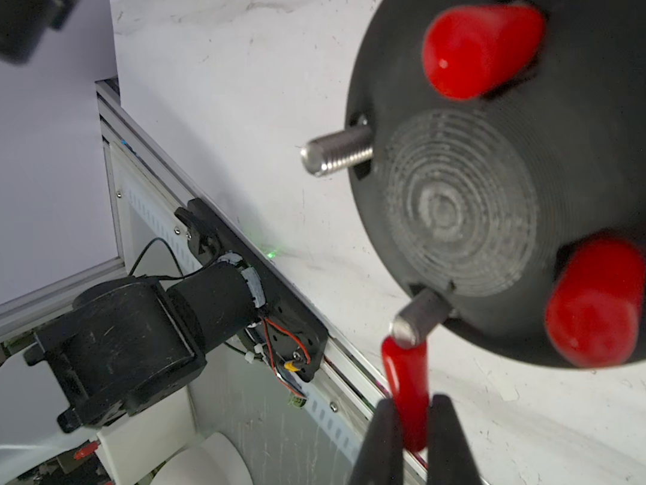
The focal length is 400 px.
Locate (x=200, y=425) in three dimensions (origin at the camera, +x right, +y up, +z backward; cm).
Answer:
(-18.2, -26.5, -73.8)

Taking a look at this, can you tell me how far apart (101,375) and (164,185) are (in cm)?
23.9

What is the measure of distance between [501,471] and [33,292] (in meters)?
0.666

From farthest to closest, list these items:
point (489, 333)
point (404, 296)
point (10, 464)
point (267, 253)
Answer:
point (267, 253) > point (10, 464) > point (404, 296) > point (489, 333)

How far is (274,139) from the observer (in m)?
0.318

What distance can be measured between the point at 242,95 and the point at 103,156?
0.367m

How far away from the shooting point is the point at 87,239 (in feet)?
2.235

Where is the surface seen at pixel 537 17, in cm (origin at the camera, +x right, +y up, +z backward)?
(3.5, 3.4, -5.7)

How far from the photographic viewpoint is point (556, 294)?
0.189ft

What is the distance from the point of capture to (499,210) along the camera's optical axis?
67 mm

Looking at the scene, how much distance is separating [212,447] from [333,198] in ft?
1.652

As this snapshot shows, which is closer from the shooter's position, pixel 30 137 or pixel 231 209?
pixel 231 209

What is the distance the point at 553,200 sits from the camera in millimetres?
61

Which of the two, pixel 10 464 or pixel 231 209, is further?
pixel 231 209

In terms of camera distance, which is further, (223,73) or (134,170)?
(134,170)

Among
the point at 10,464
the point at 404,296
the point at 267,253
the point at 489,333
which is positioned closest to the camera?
the point at 489,333

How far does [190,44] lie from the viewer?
1.178ft

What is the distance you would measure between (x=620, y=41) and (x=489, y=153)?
27mm

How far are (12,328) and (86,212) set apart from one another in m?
0.166

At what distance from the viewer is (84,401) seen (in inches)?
12.27

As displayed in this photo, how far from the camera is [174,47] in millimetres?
380

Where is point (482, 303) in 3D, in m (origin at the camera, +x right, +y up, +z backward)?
(0.033, -0.012, -0.080)

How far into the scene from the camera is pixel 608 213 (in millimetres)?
58
